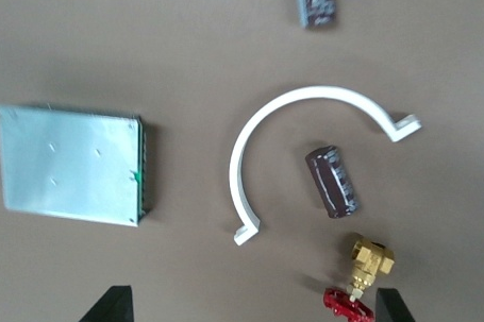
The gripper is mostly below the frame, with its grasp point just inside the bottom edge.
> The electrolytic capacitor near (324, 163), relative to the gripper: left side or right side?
right
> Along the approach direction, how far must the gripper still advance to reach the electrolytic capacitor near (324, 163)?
around 203 millimeters
